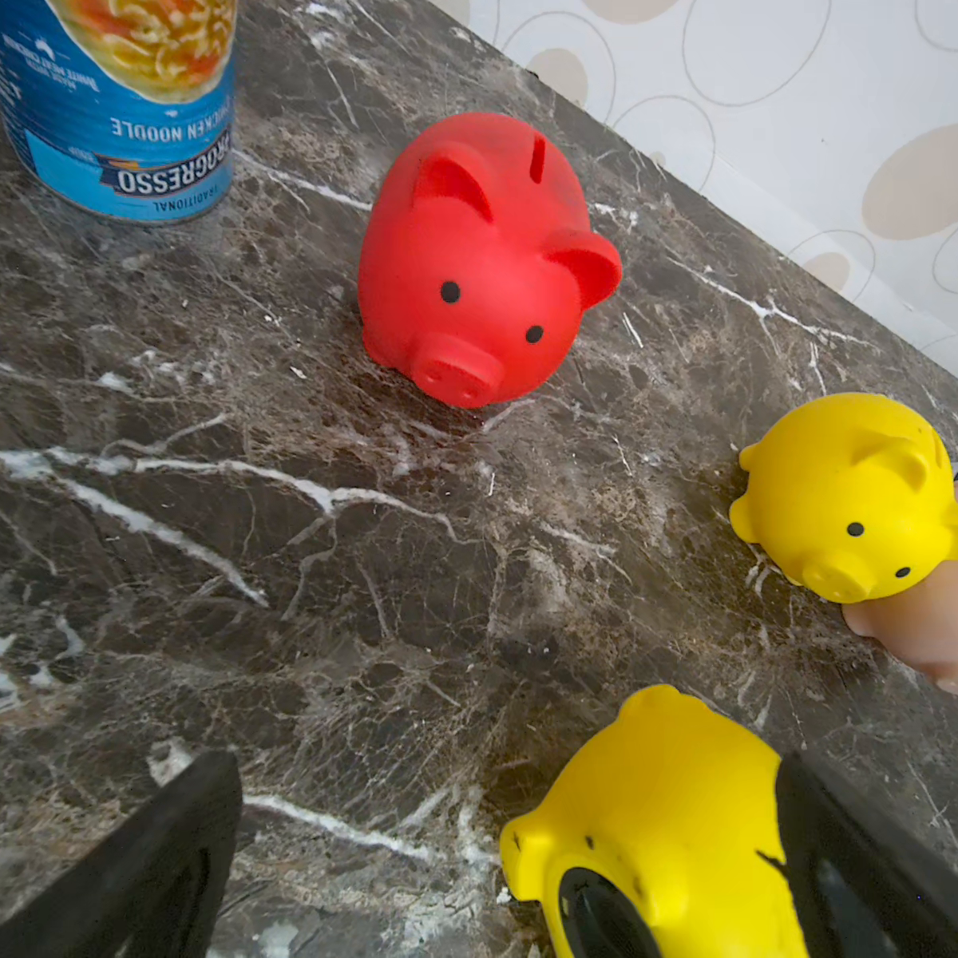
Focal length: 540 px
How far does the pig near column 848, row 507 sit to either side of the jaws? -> right 17.9 cm
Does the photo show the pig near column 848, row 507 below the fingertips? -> no
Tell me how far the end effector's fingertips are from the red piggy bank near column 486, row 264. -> 15.9 cm
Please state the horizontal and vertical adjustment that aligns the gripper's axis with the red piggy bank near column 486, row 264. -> left 0.6 cm, then up 6.5 cm
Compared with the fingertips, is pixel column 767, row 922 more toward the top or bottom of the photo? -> bottom
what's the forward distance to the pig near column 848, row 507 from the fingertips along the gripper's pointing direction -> 18.0 cm
